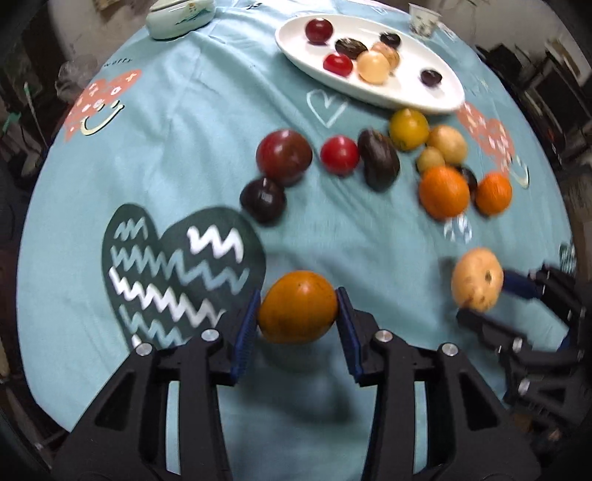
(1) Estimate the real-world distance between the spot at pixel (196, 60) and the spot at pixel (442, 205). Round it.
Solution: Around 33 cm.
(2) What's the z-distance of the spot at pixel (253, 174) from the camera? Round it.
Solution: 17 cm or so.
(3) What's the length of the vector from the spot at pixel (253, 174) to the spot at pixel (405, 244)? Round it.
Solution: It's about 13 cm.
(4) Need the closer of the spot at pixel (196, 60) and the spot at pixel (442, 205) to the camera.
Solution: Going with the spot at pixel (442, 205).
